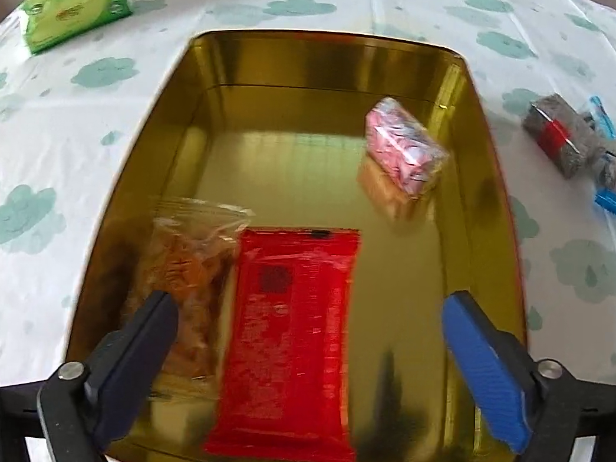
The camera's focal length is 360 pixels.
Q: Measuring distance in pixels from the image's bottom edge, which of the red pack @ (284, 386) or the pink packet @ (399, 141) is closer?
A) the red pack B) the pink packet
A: A) the red pack
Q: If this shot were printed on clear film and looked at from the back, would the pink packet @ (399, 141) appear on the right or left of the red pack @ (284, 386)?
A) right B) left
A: B) left
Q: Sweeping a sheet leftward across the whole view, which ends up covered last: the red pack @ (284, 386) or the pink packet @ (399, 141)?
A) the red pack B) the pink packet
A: A) the red pack
